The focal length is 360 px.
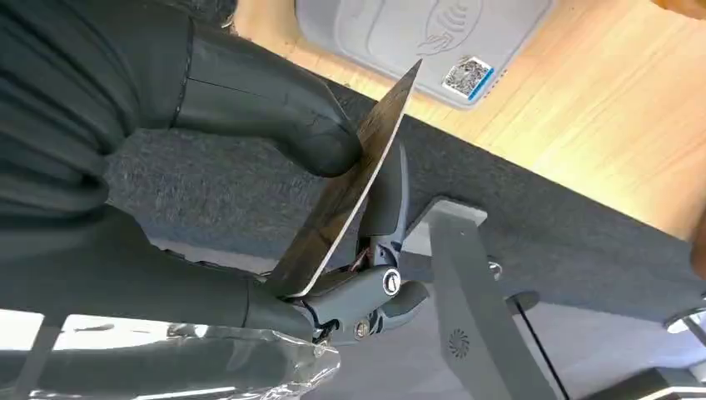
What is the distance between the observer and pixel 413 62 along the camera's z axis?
196 mm

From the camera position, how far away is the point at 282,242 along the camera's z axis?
1.358m
